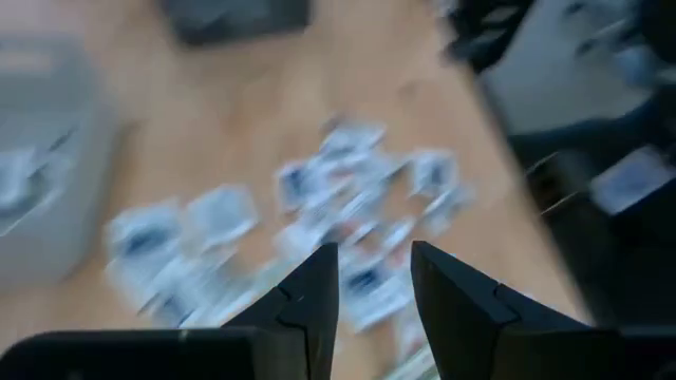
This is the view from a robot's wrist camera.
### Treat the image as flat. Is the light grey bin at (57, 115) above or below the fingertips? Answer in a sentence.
The light grey bin at (57, 115) appears above the fingertips in the image.

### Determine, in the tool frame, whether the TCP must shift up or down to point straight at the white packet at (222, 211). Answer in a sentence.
For pointing at the white packet at (222, 211), the required vertical shift in the gripper's own frame is down.

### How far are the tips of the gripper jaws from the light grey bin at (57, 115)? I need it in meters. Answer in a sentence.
Measured from the fingertips, the light grey bin at (57, 115) is 0.380 meters away.

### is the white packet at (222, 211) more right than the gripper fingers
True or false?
False.

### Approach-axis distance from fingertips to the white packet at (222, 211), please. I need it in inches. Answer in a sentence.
Measured along the approach axis, the fingertips are short of the white packet at (222, 211) by 7.0 inches.

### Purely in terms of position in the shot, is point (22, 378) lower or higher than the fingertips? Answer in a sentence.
In the shot, point (22, 378) appears lower than the fingertips.

